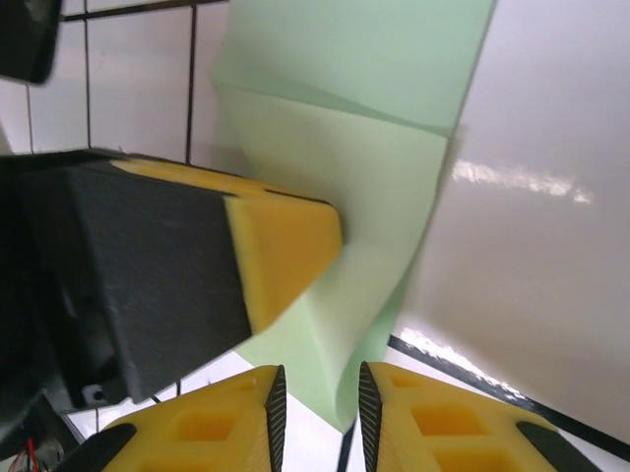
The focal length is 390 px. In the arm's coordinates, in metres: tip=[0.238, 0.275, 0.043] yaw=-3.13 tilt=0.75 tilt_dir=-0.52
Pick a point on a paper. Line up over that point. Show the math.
Paper: at (344, 167)
Spot straight below the gripper: (389, 343)
Offset right in the image ≈ -0.014 m
Offset up in the image ≈ 0.053 m
Image right, in the arm's axes = (cos(yaw), sin(yaw)) = (cos(-3.13), sin(-3.13)) = (-1.000, -0.012)
Image up, in the arm's axes = (-sin(yaw), cos(yaw)) = (0.012, -1.000)
Move = offset right × image right + offset up × image up = -0.014 × (-1.000, -0.012) + 0.053 × (0.012, -1.000) = (0.015, -0.053) m
New position = tip + move = (0.238, 0.275) + (0.015, -0.053) = (0.253, 0.222) m
Distance to move = √(0.015² + (-0.053)²) = 0.055 m
Lined up already (within 0.02 m)? 0.055 ≥ 0.02, so no
